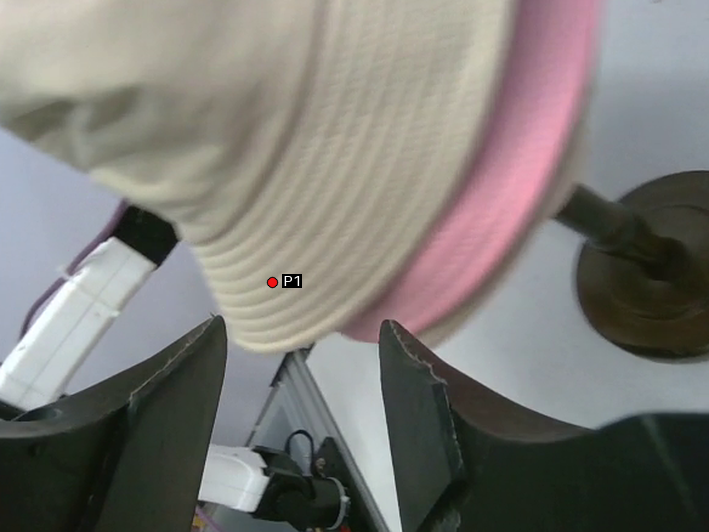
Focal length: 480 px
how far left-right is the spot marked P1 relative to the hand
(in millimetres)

Left 14 mm

